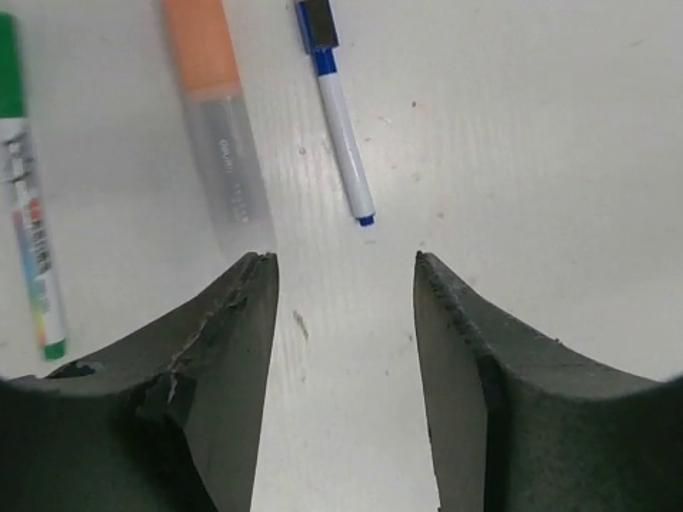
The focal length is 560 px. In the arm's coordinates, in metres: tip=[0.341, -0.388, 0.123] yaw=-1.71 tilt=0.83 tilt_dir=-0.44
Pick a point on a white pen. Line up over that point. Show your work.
White pen: at (312, 6)
Spot straight below the gripper: (274, 217)
Error right in the picture ~ 0.017 m
Error up in the picture ~ 0.091 m
Picture right, in the arm's axes = (cos(yaw), sin(yaw)) = (cos(-1.71), sin(-1.71)) = (-0.139, -0.990)
Picture up, in the arm's axes = (-sin(yaw), cos(yaw)) = (0.990, -0.139)
Move = error right * picture right + error up * picture up = 0.017 * (-0.139, -0.990) + 0.091 * (0.990, -0.139) = (0.088, -0.029) m
Target = tip + move = (0.341, -0.388) + (0.088, -0.029) = (0.429, -0.417) m
Length of the move = sqrt(0.088**2 + (-0.029)**2) = 0.093 m
Lined up to begin with (within 0.02 m)? 0.093 >= 0.02, so no
